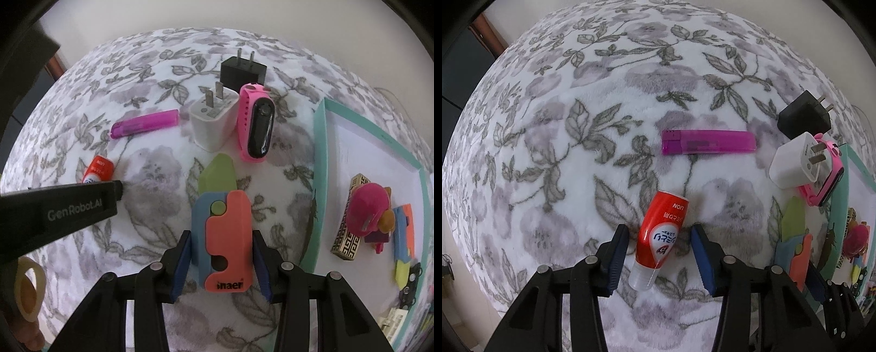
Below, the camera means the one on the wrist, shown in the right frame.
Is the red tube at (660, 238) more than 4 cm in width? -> No.
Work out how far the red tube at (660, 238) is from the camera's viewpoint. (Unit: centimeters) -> Around 10.3 cm.
